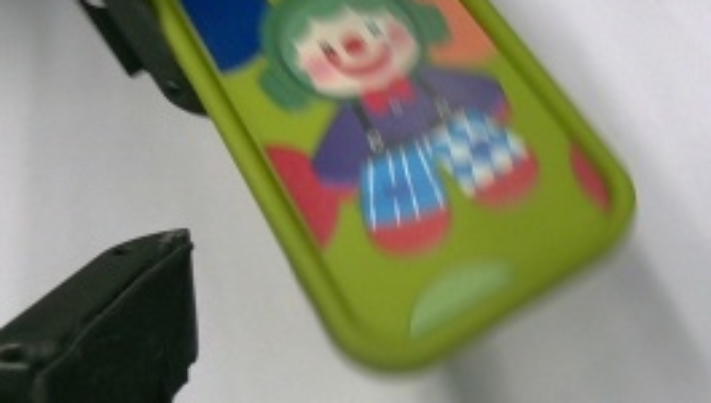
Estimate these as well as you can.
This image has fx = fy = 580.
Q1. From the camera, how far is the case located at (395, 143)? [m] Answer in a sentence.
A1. The case located at (395, 143) sits 0.130 meters from the camera.

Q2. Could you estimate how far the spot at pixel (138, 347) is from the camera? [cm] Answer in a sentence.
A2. The spot at pixel (138, 347) appears at a camera distance of 7.6 centimeters.

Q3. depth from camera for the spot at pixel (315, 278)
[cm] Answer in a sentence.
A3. The camera sees the spot at pixel (315, 278) at a depth of 11.6 centimeters.

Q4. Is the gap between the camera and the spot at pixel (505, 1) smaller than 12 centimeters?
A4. No.

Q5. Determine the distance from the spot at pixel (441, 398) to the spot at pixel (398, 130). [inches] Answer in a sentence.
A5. The straight-line distance between the spot at pixel (441, 398) and the spot at pixel (398, 130) is 3.8 inches.

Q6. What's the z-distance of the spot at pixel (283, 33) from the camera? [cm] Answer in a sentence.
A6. The spot at pixel (283, 33) has a depth from the camera of 14.3 centimeters.

